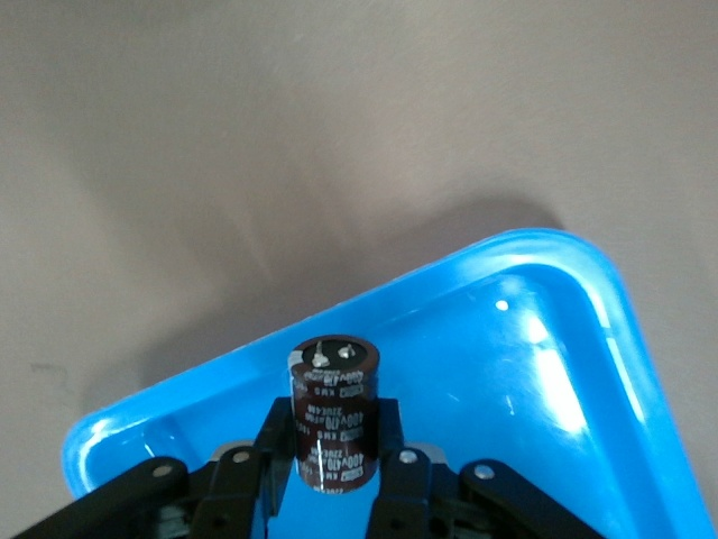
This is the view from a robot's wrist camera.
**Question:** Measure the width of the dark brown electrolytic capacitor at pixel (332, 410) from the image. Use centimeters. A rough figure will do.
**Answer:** 3 cm

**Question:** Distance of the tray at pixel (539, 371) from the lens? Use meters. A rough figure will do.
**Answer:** 0.20 m

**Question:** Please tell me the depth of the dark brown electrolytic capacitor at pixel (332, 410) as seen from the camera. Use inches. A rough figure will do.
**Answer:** 5 in

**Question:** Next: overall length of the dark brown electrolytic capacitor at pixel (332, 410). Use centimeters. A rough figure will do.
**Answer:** 5 cm

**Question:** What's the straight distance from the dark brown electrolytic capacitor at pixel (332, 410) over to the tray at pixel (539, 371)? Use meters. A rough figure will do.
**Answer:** 0.11 m

